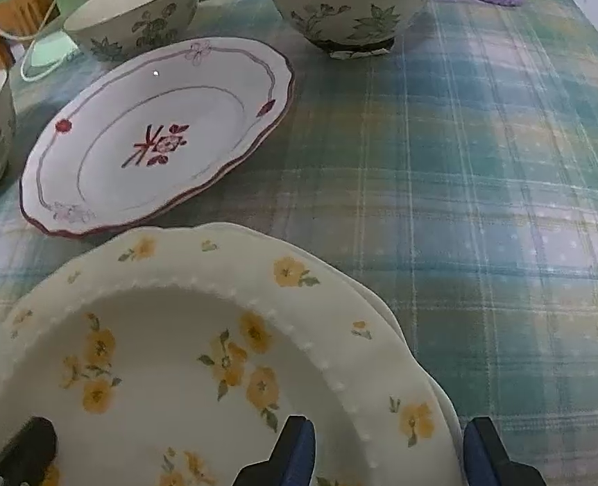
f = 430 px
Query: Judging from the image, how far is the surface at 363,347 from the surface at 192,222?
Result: ~130 mm
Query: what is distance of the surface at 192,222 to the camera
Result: ~221 mm
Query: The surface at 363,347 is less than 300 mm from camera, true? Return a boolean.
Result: True
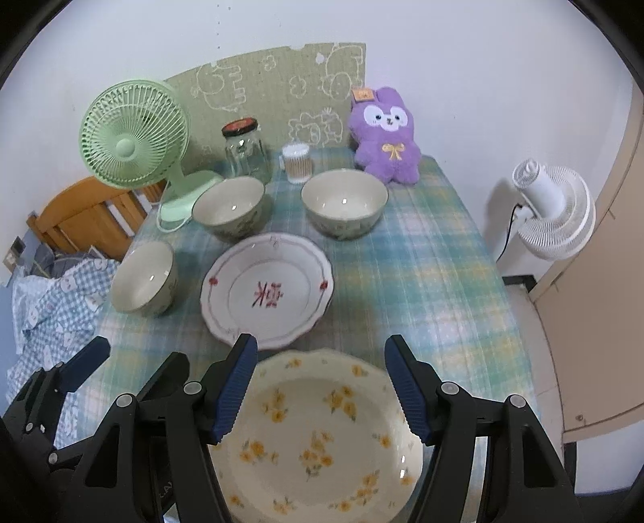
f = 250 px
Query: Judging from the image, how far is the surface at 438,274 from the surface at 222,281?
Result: ~307 mm
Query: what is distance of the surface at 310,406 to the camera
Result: ~225 mm
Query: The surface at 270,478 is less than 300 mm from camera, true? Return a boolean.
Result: True
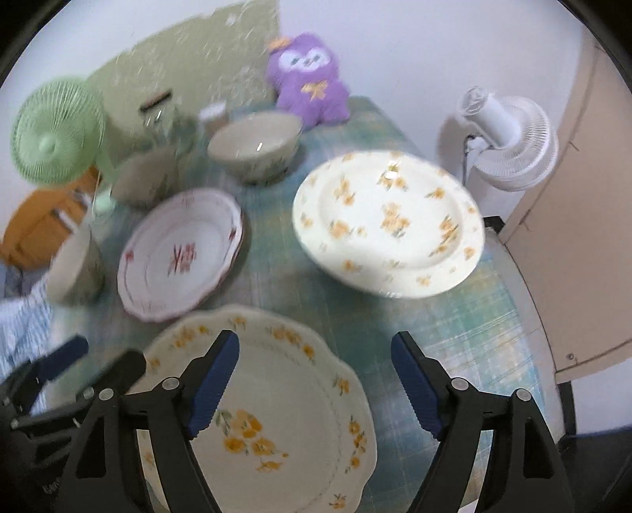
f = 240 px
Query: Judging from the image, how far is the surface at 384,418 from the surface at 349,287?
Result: ~125 mm
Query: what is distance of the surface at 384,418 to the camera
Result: ~168 mm
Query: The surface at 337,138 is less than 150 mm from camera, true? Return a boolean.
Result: False
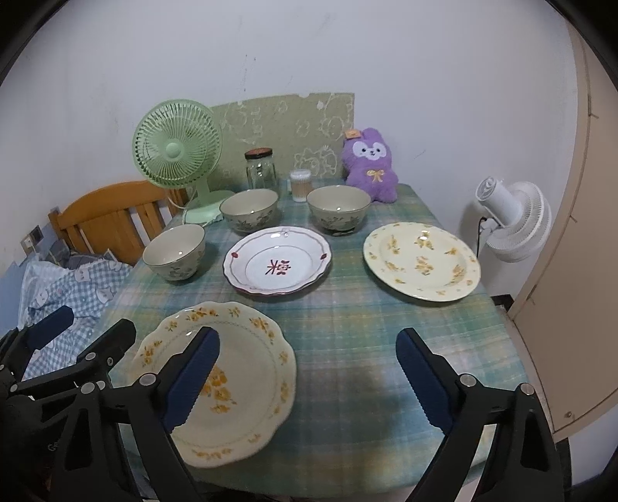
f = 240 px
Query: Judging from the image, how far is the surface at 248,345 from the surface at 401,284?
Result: ~218 mm
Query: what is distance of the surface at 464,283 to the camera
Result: ~299 mm
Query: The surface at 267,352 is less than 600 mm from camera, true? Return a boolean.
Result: True
